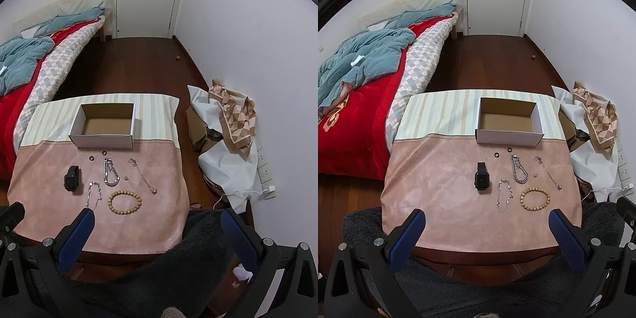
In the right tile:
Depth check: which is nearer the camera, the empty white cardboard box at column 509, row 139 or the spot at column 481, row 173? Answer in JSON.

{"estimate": "spot at column 481, row 173"}

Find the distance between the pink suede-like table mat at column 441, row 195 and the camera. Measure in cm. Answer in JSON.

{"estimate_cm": 37.7}

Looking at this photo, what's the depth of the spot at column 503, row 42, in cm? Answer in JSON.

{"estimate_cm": 160.5}

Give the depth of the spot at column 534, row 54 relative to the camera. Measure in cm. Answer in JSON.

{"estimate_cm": 149.3}

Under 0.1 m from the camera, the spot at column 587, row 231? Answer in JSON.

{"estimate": false}

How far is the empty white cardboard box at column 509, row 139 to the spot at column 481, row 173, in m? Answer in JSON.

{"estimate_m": 0.131}

